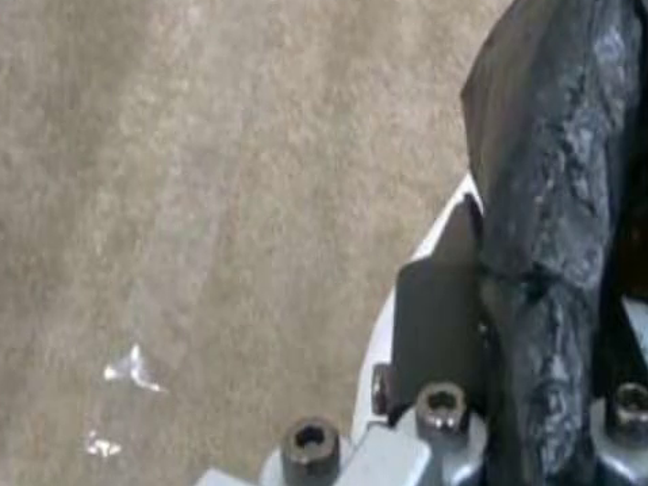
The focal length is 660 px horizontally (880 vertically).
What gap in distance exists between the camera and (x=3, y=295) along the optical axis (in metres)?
0.52

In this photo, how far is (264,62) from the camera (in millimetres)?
618

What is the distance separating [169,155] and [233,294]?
11.0 centimetres

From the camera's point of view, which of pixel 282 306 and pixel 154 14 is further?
pixel 154 14

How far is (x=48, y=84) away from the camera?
59.1 cm

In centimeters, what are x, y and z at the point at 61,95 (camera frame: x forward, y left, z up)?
(58.8, 21.3, 9.2)

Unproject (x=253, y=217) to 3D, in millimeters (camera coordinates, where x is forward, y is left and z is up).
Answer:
(559, 55, 16)

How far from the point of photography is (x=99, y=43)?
2.004ft

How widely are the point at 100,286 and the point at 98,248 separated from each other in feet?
0.08

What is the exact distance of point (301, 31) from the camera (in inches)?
25.00

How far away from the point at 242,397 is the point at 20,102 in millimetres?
264

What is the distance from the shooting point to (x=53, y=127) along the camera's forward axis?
576 millimetres

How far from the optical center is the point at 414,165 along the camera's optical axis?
0.59m

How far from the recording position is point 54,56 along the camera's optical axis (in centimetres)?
60.2

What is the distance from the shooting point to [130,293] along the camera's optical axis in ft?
1.73

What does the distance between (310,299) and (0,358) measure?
0.717 feet

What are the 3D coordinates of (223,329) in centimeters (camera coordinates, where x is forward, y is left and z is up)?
(52.3, 7.4, -5.0)

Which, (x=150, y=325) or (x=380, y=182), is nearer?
(x=150, y=325)

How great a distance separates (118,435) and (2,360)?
0.09 meters

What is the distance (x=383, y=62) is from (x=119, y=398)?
321 millimetres
